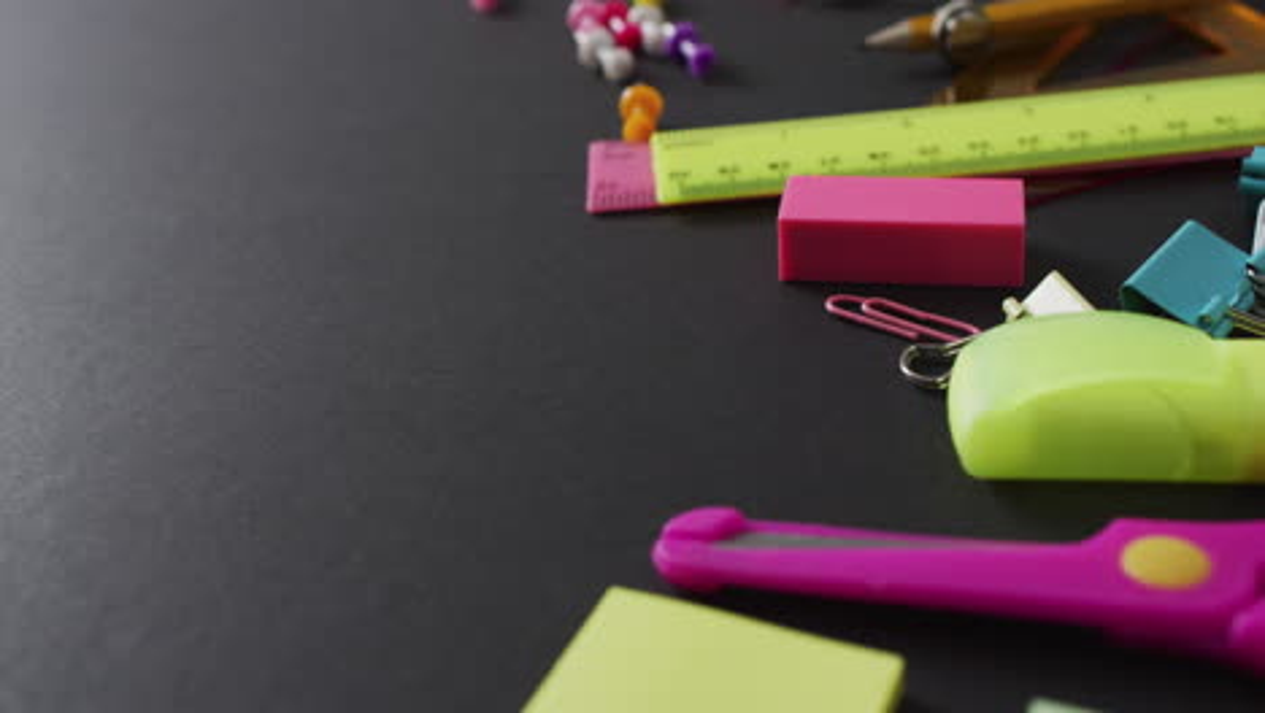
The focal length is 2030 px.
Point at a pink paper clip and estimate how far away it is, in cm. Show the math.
Pixel: (898, 320)
Opposite edges: (825, 301), (977, 333)
Size in pixels = √((977 − 825)² + (333 − 301)²) = 155 px
Physical size ≈ 2.5 cm
Depth = focal length × physical size / size in pixels = 2030 × 2.5 / 155 = 32.7 cm
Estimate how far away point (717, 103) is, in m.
0.400
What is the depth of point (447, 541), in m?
0.303
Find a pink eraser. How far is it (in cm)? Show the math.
Pixel: (901, 230)
Opposite edges: (779, 228), (1023, 233)
Size in pixels = √((1023 − 779)² + (233 − 228)²) = 244 px
Physical size ≈ 4.0 cm
Depth = focal length × physical size / size in pixels = 2030 × 4.0 / 244 = 33.3 cm
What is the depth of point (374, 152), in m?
0.395
